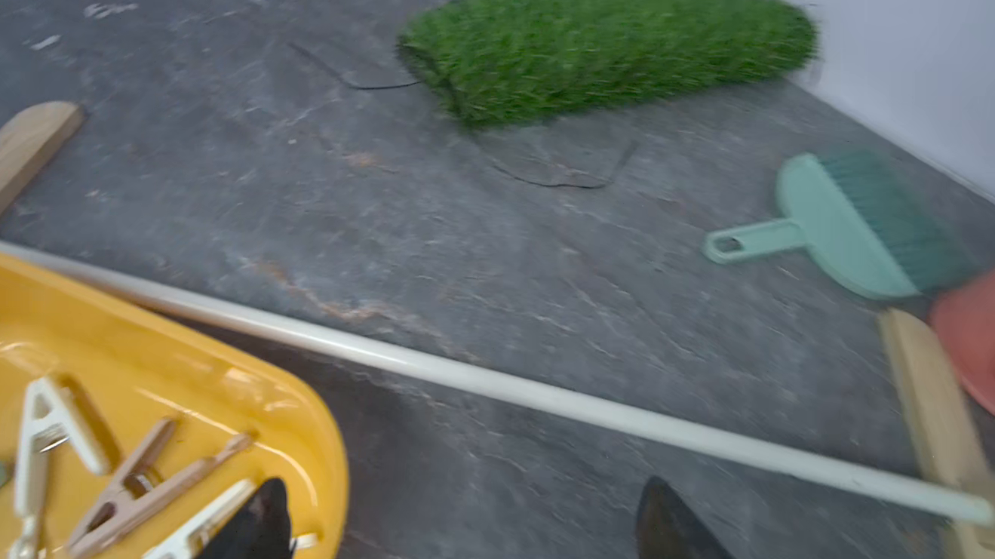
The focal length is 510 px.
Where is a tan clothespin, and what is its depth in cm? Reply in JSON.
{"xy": [130, 500], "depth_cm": 22.9}
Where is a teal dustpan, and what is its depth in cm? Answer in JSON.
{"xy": [864, 229], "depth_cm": 37.5}
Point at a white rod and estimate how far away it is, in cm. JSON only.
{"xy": [321, 339], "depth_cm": 27.6}
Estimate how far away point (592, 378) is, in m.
0.30
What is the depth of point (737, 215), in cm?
37.9
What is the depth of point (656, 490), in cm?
9.2
